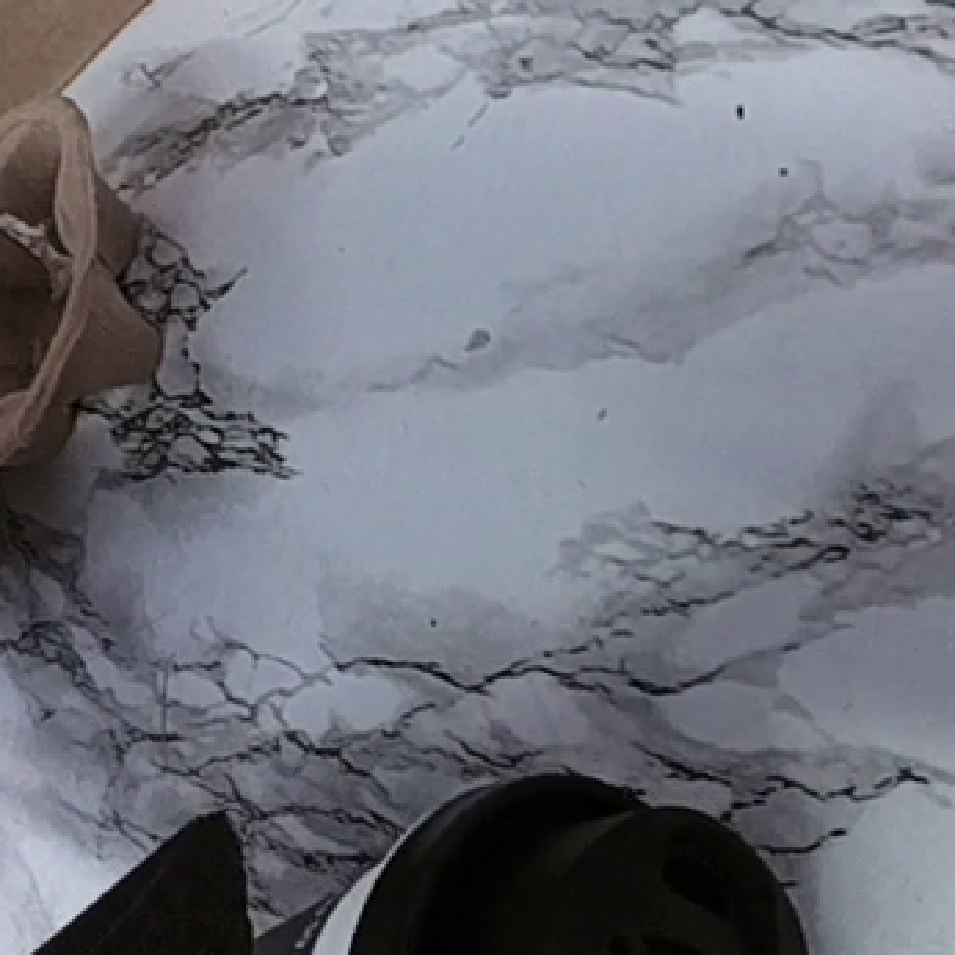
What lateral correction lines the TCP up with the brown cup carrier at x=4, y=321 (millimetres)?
left by 190
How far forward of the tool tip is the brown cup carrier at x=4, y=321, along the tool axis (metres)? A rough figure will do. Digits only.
0.18
